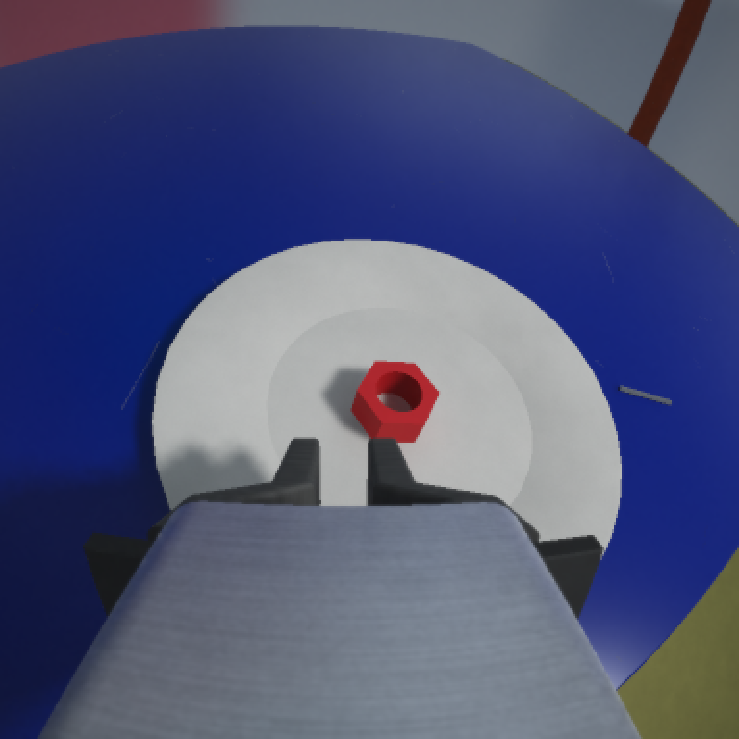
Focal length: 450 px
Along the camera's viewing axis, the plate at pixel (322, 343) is 9 inches out.
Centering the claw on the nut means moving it 1 inch to the right and 0 inches up.
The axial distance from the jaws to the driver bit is 4 inches.
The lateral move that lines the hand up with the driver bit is 7 inches to the right.
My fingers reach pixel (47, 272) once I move 7 inches to the left, 3 inches up and 5 inches forward.
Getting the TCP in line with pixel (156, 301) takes 4 inches to the left and 2 inches up.
